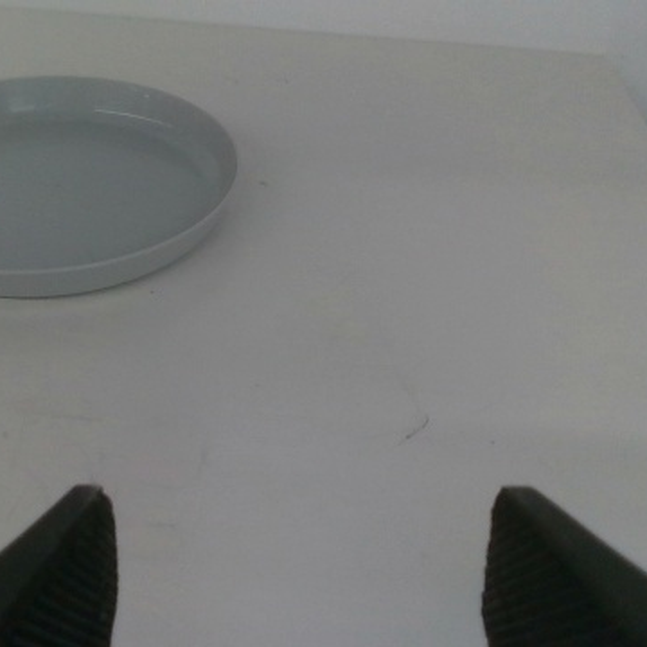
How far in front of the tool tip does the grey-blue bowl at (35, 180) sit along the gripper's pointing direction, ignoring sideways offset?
Something like 31.1 cm.
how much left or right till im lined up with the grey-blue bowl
Maybe 12.4 cm to the left.
